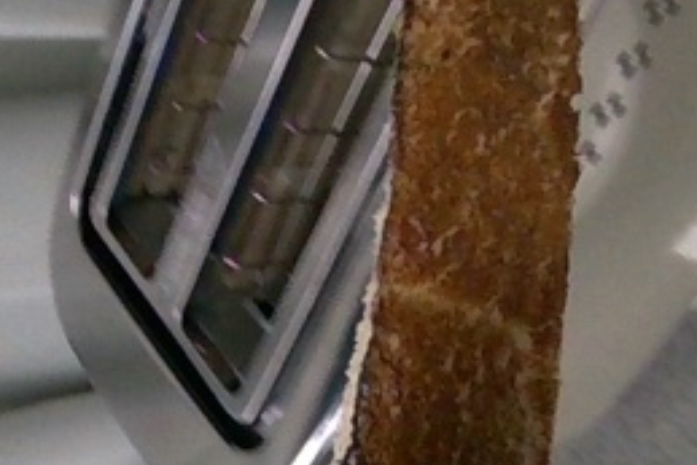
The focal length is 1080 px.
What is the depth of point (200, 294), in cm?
32.4
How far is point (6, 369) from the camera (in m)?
0.56
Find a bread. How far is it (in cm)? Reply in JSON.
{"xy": [464, 302], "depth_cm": 8.2}
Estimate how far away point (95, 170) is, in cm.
36.2
